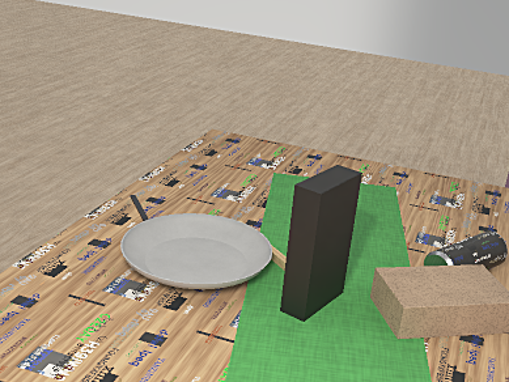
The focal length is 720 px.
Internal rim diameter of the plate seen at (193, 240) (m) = 0.202
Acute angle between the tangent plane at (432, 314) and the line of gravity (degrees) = 0
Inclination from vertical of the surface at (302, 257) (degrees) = 0
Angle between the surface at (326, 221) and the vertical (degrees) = 0
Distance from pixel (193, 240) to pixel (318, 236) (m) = 0.267
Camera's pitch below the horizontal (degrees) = 23
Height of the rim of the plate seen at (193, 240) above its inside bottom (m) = 0.024
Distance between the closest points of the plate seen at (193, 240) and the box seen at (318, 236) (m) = 0.052
